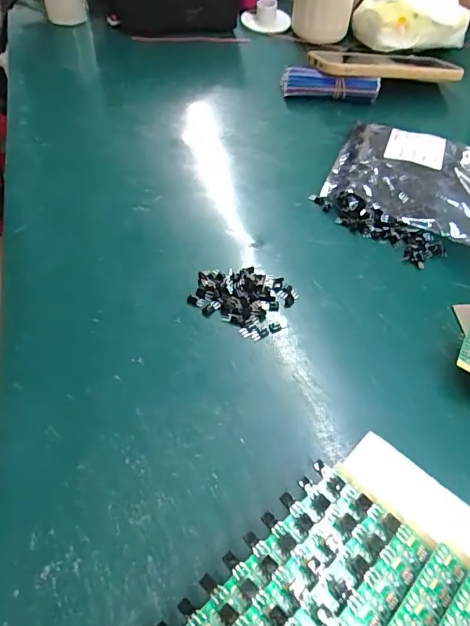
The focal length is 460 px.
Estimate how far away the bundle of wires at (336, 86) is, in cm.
50.6
